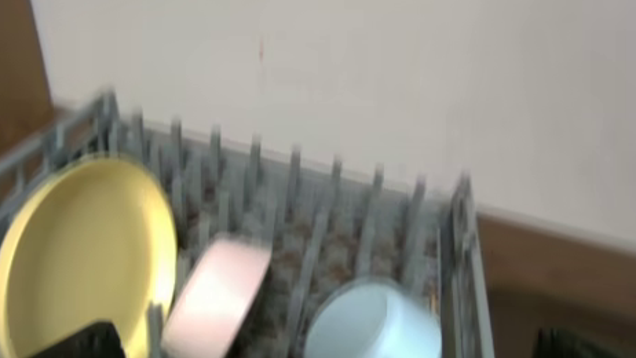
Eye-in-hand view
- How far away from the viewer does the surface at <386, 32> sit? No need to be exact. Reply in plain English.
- I'd estimate 569mm.
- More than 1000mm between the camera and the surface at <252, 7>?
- no
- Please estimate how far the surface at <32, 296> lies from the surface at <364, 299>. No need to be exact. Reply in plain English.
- Just about 239mm.
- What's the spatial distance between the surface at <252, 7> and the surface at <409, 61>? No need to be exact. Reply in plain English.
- 217mm
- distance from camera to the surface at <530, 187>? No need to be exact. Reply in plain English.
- That's 636mm.
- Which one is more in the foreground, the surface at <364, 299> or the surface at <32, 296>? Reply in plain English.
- The surface at <32, 296>, it seems.
